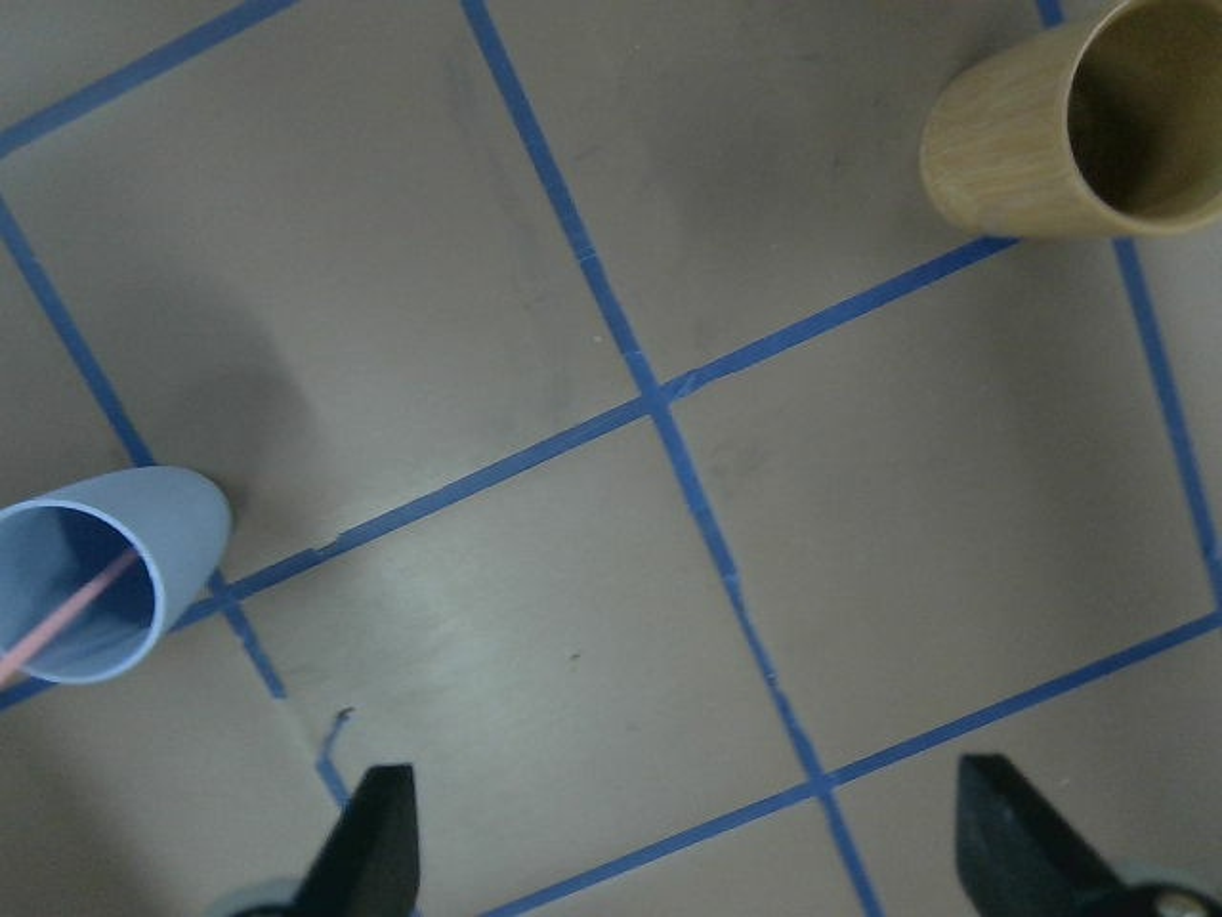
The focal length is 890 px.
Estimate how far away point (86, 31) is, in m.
0.40
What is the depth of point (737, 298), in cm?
43.2
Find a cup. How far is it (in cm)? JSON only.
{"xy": [167, 514], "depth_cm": 37.8}
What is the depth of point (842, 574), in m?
0.47
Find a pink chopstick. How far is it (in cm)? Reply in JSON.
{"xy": [48, 629], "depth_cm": 36.4}
